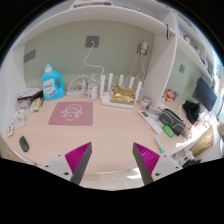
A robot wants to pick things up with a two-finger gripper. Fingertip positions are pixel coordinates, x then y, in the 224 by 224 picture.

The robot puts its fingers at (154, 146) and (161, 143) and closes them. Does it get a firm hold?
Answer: Yes

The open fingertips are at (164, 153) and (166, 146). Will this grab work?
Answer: No

